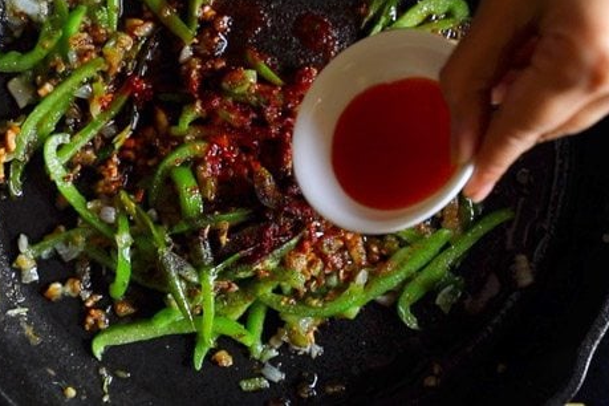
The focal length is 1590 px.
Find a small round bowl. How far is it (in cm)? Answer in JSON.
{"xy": [331, 106], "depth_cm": 51.1}
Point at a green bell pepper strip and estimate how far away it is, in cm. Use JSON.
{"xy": [373, 284], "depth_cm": 52.1}
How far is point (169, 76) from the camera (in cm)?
52.5
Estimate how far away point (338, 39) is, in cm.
52.6
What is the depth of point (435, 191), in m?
0.490
